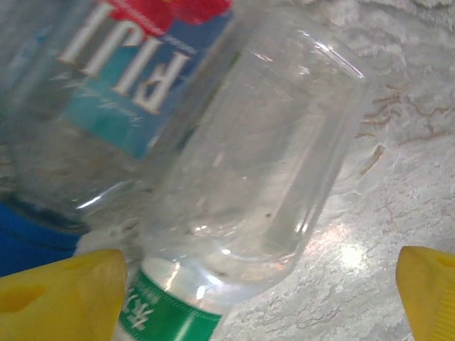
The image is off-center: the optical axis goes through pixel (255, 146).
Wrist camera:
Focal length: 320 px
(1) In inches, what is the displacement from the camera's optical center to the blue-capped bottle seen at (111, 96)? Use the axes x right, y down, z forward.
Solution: (-1.8, -0.6, 3.9)
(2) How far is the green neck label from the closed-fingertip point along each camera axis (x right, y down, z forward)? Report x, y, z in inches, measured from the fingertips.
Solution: (-1.4, 0.9, 0.6)
